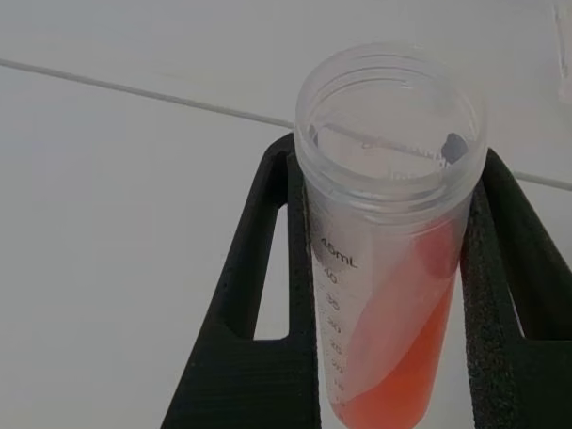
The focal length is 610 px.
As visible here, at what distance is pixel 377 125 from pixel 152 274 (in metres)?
0.23

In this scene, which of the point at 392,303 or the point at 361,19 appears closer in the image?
the point at 392,303

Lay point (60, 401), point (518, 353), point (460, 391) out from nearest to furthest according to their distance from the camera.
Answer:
point (518, 353) → point (60, 401) → point (460, 391)

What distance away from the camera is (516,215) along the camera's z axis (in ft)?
0.33

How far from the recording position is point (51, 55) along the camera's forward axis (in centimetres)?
38.4

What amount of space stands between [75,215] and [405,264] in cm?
26.0

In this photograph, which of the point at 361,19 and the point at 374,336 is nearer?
the point at 374,336

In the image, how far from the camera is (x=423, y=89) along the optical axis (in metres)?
0.12

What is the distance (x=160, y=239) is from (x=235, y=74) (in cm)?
12.8

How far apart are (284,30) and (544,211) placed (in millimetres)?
216

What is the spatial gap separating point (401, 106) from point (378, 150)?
0.01m

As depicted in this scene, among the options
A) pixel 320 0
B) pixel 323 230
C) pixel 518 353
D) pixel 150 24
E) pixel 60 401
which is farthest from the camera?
pixel 320 0

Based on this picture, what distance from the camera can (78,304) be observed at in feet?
1.03

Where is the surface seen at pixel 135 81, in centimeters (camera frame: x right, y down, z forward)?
(-9.4, -8.4, 38.4)

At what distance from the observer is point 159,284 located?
1.064ft

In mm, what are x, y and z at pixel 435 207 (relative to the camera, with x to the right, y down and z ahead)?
(26, -1, 103)

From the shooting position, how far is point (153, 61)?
394mm

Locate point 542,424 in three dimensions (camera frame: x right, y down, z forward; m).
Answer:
(0.028, 0.023, 0.066)

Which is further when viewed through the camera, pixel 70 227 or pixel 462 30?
pixel 462 30

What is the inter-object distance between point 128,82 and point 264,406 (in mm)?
342

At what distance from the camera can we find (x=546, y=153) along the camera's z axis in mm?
407

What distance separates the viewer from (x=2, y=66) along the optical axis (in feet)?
1.23

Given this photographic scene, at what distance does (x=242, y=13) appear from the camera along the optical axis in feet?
1.40
